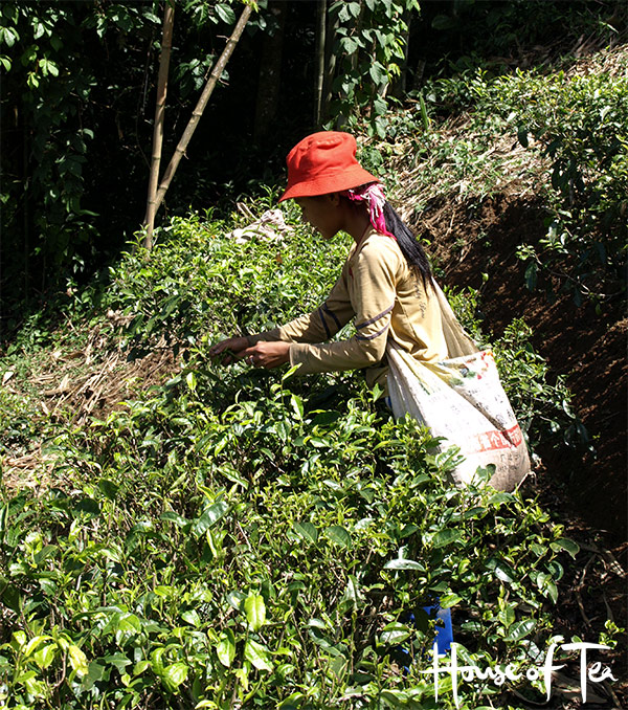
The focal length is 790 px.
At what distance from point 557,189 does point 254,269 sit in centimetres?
174

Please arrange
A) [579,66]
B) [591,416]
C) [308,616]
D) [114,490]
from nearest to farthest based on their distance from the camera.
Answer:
1. [308,616]
2. [114,490]
3. [591,416]
4. [579,66]

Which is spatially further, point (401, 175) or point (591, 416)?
point (401, 175)

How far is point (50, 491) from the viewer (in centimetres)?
216

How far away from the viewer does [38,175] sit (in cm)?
560

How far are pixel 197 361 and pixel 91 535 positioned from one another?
0.70 meters

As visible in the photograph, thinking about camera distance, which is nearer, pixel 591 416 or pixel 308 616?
pixel 308 616

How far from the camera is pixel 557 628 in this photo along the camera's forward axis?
2.76 metres

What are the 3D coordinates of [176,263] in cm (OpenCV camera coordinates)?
(-58, -38, 330)

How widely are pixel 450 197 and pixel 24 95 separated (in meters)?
2.95

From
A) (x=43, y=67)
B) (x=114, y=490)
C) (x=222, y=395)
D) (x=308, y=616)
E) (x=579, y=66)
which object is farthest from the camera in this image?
(x=579, y=66)

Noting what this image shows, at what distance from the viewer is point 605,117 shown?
136 inches

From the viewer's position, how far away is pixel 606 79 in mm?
4109

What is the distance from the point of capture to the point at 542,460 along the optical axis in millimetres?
3277

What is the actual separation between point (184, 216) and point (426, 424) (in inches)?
178

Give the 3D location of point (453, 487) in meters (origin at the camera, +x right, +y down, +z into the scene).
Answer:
(0.35, 0.33, 1.97)

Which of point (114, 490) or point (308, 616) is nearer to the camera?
point (308, 616)

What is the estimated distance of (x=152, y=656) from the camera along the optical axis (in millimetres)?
1543

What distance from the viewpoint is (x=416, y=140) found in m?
5.93

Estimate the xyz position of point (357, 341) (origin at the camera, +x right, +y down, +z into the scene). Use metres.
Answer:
(0.13, -0.04, 2.31)

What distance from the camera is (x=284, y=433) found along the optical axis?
2156 mm

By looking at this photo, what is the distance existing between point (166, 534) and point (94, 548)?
18 cm

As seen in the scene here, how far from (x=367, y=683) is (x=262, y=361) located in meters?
1.05
